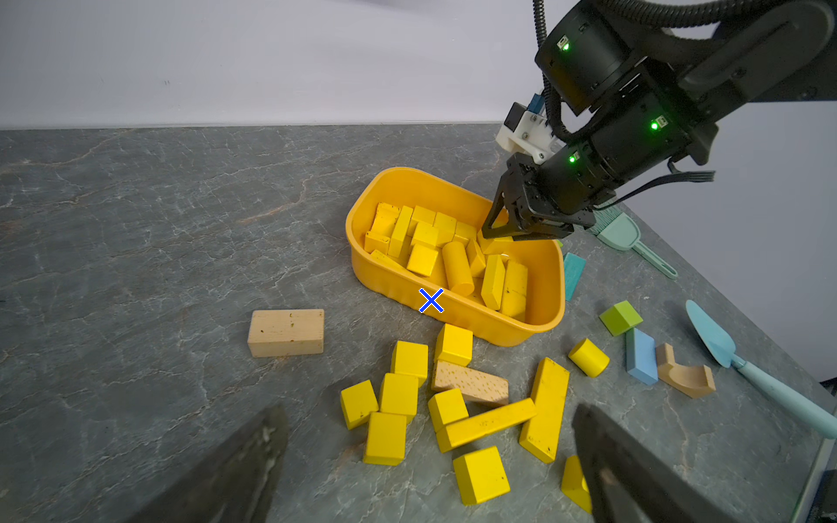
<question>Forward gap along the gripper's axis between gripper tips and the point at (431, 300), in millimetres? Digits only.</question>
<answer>183</answer>
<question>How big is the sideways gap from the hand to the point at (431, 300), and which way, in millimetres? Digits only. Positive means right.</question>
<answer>+9</answer>
